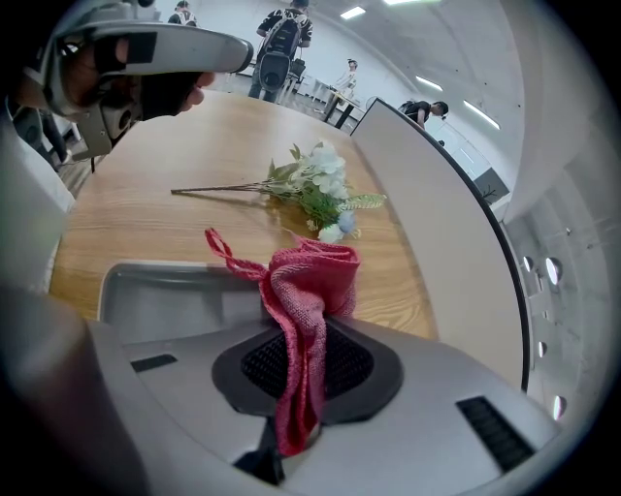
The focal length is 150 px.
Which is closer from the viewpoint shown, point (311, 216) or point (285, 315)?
point (285, 315)

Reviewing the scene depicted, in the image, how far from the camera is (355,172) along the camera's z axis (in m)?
0.457

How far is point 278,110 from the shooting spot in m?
0.456

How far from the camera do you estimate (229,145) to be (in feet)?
0.860

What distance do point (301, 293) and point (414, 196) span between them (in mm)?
502

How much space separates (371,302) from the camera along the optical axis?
25.2cm

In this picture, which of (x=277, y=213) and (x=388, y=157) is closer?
(x=277, y=213)

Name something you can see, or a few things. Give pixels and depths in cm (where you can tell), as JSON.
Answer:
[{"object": "grey box", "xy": [164, 290]}, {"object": "red cloth", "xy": [317, 275], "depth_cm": 9.8}]

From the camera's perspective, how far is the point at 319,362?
0.082 metres

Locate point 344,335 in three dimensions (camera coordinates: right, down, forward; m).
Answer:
(0.018, 0.051, 0.073)

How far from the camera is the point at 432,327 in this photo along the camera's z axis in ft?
1.008

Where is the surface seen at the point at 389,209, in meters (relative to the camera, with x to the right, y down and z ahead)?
(0.261, -0.118, 0.454)

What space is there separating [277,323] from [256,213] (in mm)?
183

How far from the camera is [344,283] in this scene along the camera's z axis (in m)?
0.102

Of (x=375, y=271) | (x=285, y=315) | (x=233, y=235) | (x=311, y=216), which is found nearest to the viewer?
(x=285, y=315)

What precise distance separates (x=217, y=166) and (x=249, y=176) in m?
0.066

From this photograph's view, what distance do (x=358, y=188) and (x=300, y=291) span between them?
40.7 cm

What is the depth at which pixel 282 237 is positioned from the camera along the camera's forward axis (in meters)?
0.229
